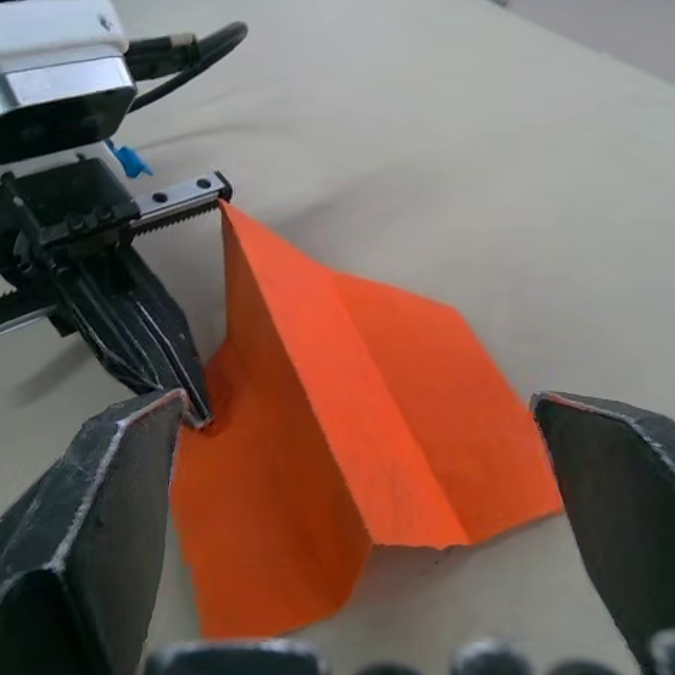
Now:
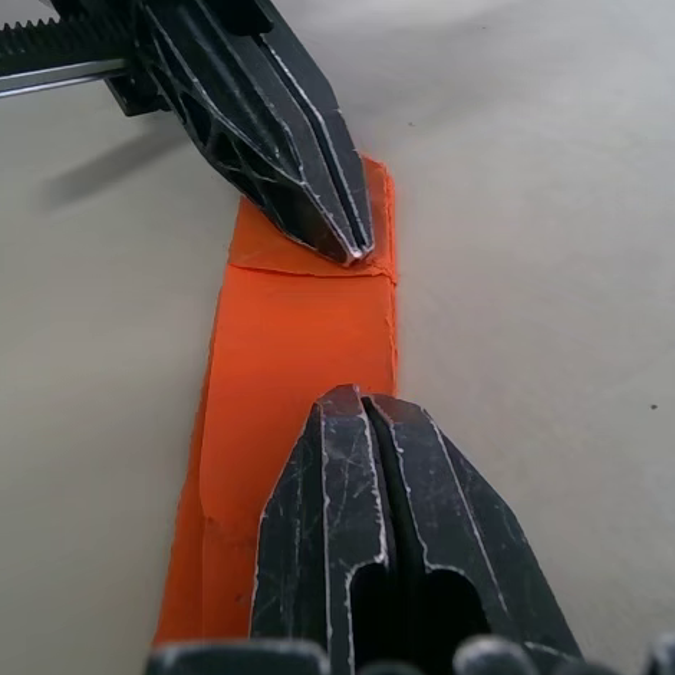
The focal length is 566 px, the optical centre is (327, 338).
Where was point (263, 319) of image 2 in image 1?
hidden
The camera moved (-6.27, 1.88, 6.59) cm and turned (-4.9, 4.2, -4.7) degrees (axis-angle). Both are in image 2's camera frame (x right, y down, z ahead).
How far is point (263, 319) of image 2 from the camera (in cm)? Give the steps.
Match in image 1: hidden, so can't triangulate
Estimated depth ≈ 12.0 cm
